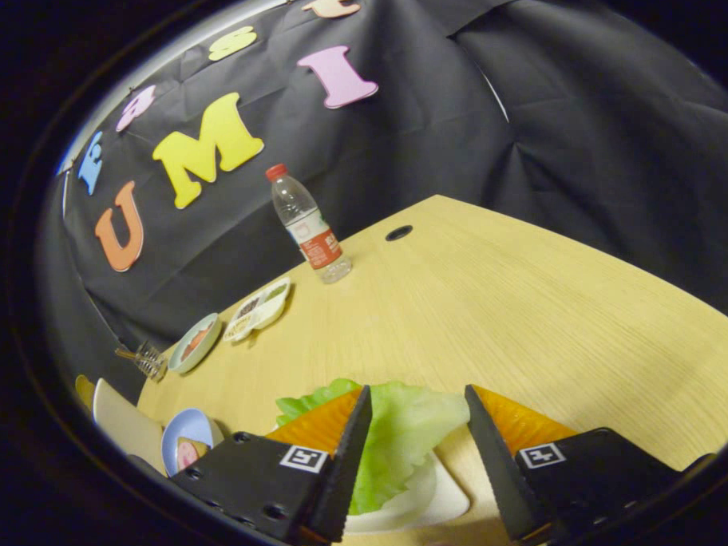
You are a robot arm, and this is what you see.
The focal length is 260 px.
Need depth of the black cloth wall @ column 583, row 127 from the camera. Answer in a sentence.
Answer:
Along the camera's viewing axis, the black cloth wall @ column 583, row 127 is 13.2 inches out.
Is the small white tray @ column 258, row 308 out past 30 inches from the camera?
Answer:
no
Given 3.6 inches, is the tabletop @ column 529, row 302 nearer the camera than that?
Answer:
no
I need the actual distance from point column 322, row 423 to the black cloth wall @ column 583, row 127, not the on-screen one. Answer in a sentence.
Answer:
The actual distance between point column 322, row 423 and the black cloth wall @ column 583, row 127 is close to 29.6 inches.
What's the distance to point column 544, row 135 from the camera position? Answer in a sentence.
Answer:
From the viewpoint of this photo, point column 544, row 135 is 19.1 inches away.
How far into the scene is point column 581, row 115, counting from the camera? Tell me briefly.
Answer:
Point column 581, row 115 sits 12.4 inches from the camera.
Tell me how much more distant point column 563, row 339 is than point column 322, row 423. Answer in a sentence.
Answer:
From the camera, point column 563, row 339 is more distant than point column 322, row 423 by 1.4 inches.
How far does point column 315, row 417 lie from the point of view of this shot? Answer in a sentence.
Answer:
In this image, the depth of point column 315, row 417 is roughly 4.1 inches.
